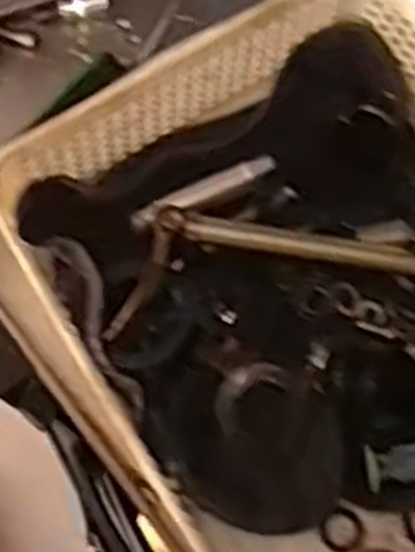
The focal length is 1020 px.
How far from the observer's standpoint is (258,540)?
52.6 cm

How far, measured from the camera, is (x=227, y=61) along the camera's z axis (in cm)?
53.8

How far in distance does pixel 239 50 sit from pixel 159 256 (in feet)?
0.390

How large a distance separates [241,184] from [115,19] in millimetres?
142

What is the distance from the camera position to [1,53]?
23.42 inches

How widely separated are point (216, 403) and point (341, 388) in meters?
0.064

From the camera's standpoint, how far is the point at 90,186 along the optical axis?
21.24 inches

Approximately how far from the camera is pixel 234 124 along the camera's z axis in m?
0.571

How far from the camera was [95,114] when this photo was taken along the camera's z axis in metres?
0.501

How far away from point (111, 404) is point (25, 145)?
138mm

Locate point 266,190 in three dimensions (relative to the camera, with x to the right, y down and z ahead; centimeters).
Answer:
(3.2, -4.7, 55.7)

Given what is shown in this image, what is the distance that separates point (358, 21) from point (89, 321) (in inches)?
8.85

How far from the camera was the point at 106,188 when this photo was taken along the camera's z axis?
1.781ft

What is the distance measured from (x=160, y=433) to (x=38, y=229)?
0.421 ft

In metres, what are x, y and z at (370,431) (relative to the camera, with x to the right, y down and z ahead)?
(0.080, 0.076, 0.521)

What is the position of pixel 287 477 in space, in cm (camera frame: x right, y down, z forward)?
(4.0, 10.0, 52.8)

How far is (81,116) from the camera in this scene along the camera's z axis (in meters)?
0.495

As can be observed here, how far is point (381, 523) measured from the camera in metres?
0.532
